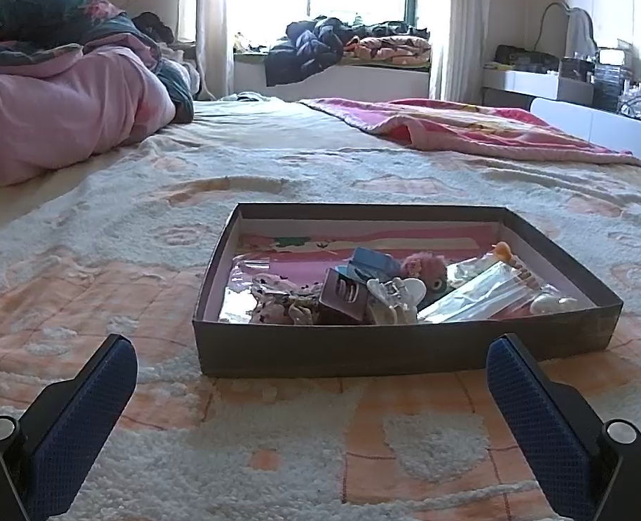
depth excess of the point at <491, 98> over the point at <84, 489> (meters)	2.66
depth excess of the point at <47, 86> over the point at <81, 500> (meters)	0.46
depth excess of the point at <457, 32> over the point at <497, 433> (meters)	2.36
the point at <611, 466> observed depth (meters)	0.06
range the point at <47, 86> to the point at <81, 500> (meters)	0.73
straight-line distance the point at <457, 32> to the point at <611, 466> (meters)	3.10
